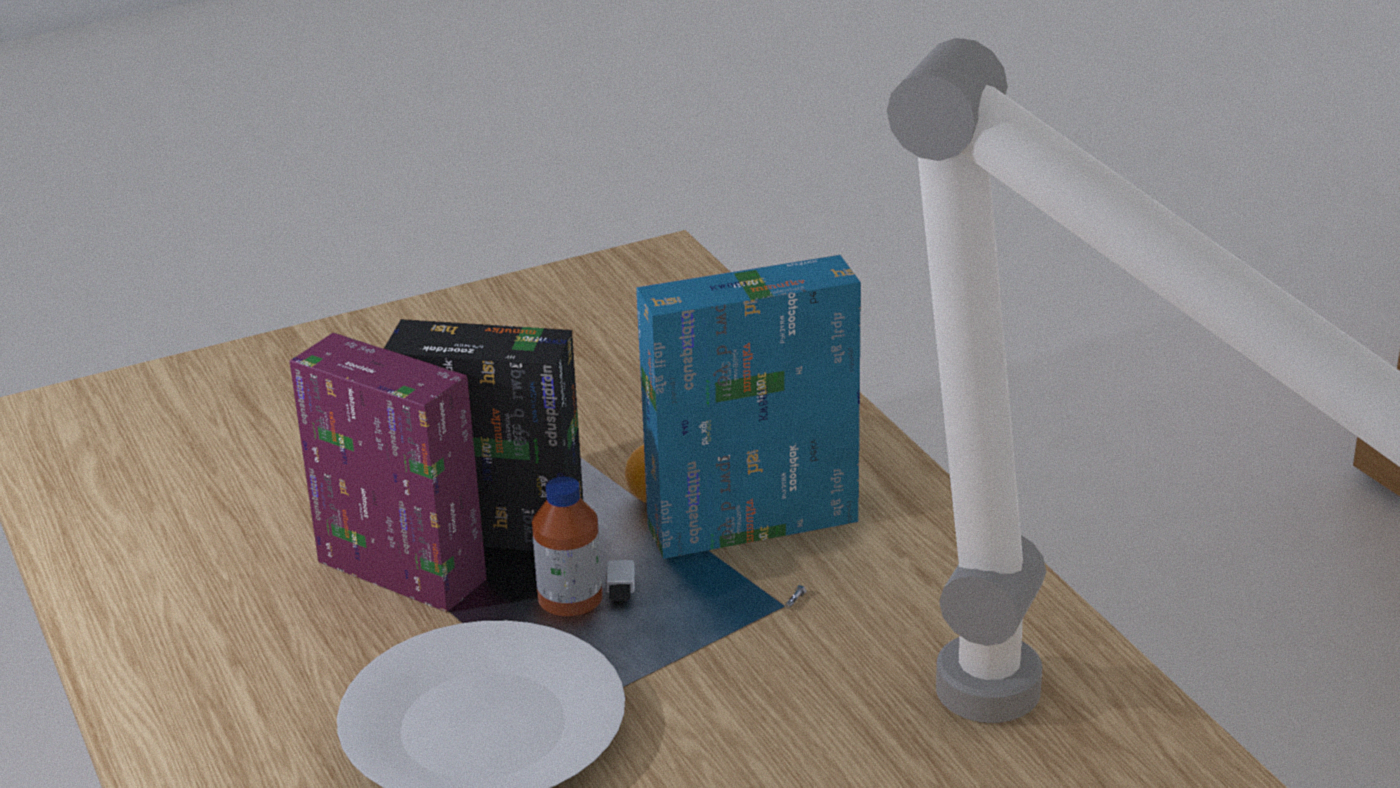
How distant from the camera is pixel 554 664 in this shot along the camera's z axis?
1.97 metres

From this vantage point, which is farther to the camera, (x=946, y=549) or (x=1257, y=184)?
(x=1257, y=184)

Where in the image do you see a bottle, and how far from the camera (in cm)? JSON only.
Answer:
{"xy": [567, 551], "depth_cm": 201.0}

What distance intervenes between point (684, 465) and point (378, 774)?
42.4 centimetres

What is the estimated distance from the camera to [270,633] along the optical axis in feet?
6.69

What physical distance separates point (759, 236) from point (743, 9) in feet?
3.71

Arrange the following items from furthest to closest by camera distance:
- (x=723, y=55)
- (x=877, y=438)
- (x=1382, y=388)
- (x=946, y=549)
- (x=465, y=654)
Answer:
(x=723, y=55) → (x=877, y=438) → (x=946, y=549) → (x=465, y=654) → (x=1382, y=388)

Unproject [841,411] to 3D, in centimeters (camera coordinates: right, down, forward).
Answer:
(13.3, 1.6, 209.2)

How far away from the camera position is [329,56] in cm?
490.8

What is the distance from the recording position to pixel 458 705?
193.5cm

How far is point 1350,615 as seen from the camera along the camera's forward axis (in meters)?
3.08

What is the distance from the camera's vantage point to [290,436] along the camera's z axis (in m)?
2.33

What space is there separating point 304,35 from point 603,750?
11.322 ft

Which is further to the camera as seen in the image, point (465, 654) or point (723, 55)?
point (723, 55)

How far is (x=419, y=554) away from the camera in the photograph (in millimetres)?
2040

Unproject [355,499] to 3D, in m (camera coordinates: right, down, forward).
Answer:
(-0.318, 0.097, 2.055)

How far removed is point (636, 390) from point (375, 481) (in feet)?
1.44

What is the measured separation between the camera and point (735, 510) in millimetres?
2115

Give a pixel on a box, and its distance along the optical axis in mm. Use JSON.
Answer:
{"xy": [390, 469], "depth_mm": 2007}
